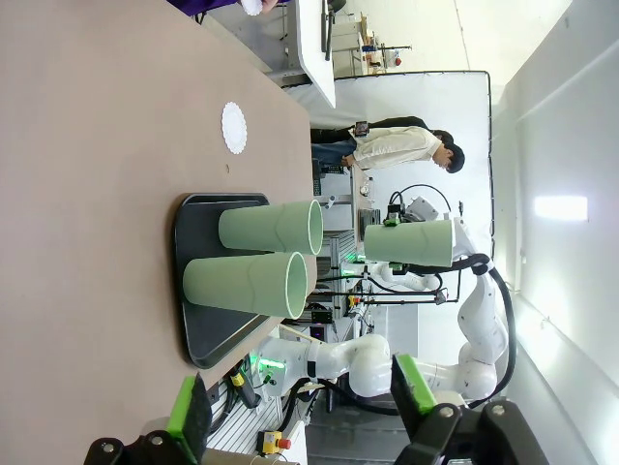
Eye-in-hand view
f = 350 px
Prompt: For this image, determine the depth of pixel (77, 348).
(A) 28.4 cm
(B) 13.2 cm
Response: A

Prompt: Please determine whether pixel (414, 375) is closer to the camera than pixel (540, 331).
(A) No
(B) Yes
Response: B

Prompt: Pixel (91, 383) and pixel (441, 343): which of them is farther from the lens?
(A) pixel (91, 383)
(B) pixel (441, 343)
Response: B

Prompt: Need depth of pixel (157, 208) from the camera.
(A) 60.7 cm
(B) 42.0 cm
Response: B

